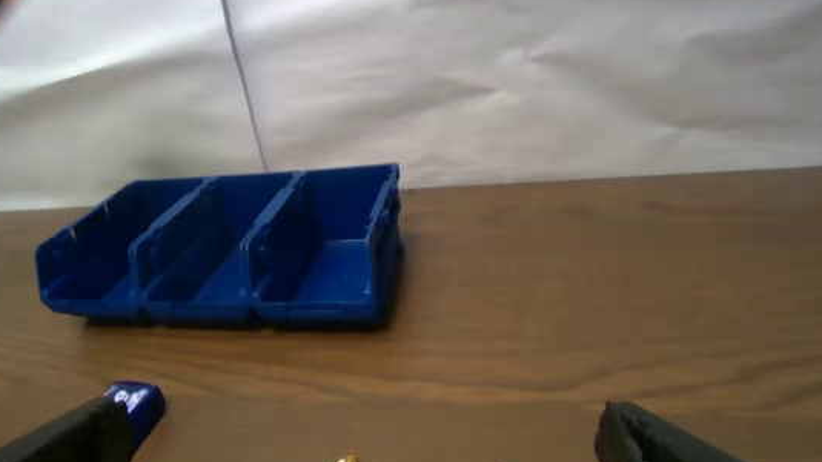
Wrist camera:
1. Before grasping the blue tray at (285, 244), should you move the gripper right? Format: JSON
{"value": false}
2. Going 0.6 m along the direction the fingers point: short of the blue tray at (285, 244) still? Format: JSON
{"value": false}
